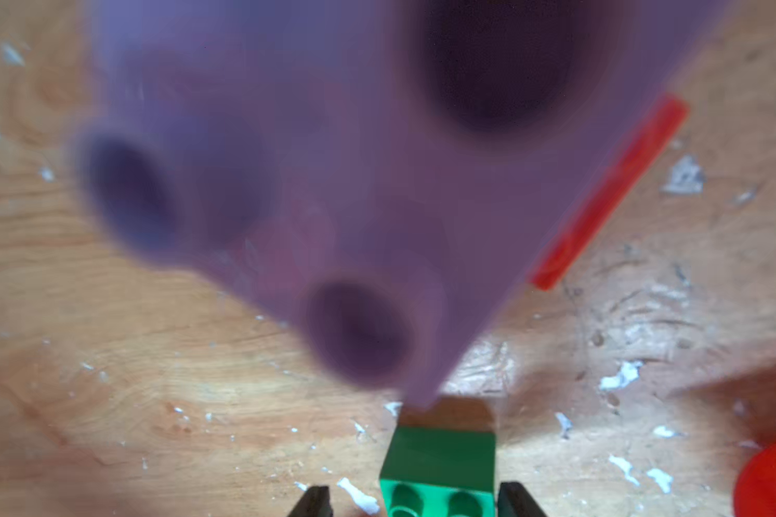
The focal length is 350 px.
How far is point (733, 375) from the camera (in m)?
0.082
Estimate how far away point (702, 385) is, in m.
0.085
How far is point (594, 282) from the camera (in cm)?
8.1
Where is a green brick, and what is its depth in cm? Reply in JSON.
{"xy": [436, 475], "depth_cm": 9.9}
